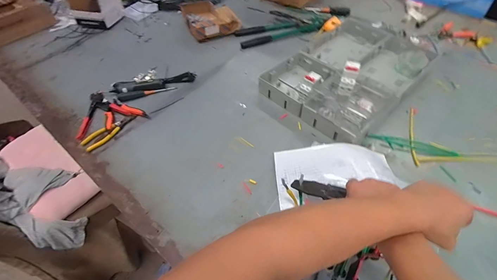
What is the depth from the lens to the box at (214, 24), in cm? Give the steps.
Edge pixels: (185, 21), (240, 21)
Actual size across the view ≈ 24.0 cm
Size in pixels = 240 − 185 = 55 px
Focal length ≈ 260 px
Depth = focal length × actual size ÷ size in pixels = 260 × 24.0 ÷ 55 = 113.5 cm
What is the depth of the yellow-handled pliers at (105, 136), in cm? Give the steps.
Edge pixels: (84, 146), (136, 116)
Actual size across the view ≈ 17.7 cm
Size in pixels = √((136 − 84)² + (146 − 116)²) = 60 px
Depth = focal length × actual size ÷ size in pixels = 260 × 17.7 ÷ 60 = 76.7 cm
